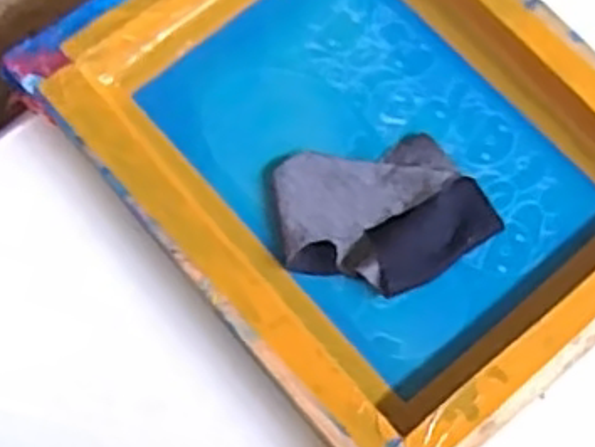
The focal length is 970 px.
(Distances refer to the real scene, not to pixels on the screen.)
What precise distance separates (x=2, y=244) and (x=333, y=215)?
0.230 meters

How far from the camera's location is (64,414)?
0.650 m

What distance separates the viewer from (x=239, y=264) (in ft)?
2.092

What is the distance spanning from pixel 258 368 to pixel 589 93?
29.7 cm

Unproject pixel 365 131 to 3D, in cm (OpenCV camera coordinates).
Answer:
(5.0, -6.6, 70.6)

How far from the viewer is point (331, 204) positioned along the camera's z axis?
26.61 inches

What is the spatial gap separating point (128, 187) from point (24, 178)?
0.085 meters

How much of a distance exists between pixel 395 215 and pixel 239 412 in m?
0.174

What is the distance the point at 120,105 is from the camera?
2.248 ft

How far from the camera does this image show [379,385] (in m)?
0.632

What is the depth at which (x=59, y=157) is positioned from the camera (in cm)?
69.3

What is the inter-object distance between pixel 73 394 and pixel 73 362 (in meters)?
0.022

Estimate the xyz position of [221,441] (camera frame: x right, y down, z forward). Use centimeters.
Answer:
(-4.9, 14.0, 61.9)

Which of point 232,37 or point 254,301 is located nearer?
point 254,301

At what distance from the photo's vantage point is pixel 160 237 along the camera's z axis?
2.136 ft

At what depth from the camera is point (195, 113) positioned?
72.1 centimetres

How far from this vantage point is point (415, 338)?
2.134 ft

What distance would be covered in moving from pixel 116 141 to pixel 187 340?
14.3cm

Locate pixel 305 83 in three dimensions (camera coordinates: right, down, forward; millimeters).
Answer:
(6, -102, 718)

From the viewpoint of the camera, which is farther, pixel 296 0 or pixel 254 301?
pixel 296 0
